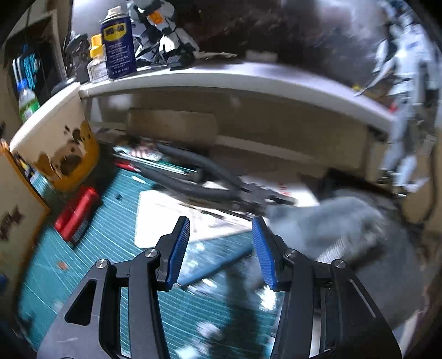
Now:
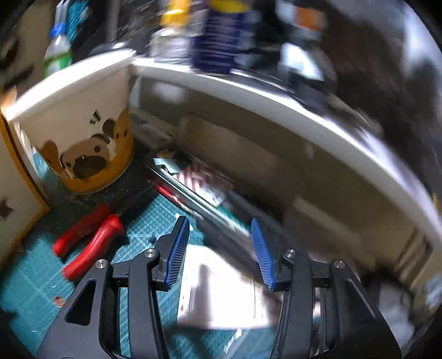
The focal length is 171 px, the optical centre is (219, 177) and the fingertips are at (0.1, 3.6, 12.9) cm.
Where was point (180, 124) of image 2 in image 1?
[127, 120]
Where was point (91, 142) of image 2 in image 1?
[67, 146]
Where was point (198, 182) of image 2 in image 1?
[144, 151]
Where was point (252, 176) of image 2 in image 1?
[186, 135]
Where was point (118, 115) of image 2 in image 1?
[80, 124]
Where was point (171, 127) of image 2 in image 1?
[123, 124]
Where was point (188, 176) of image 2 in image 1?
[137, 150]
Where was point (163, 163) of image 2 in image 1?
[120, 148]
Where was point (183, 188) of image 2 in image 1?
[134, 158]
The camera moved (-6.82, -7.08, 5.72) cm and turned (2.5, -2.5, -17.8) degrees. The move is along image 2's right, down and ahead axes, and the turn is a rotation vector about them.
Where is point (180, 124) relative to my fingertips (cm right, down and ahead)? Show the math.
Match in image 1: (127, 120)
Lens distortion: too large to triangulate
Depth by eye: about 24.8 cm
Right of the camera: about -6.0 cm
Down from the camera: about -8.1 cm
From the fingertips = (right, down, depth) - fingertips = (-6.0, -8.1, 24.8) - (0.1, 3.6, 12.9) = (-6.1, -11.7, 11.9) cm
Between the fingers? no
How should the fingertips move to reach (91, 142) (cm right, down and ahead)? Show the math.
Match in image 1: (67, 146)
Lens distortion: too large to triangulate
Depth by eye: about 14.0 cm
Right of the camera: about -13.5 cm
Down from the camera: about -3.7 cm
From the fingertips = (right, down, depth) - fingertips = (-13.5, -3.7, 14.0) - (0.1, 3.6, 12.9) = (-13.6, -7.3, 1.1) cm
Between the fingers? no
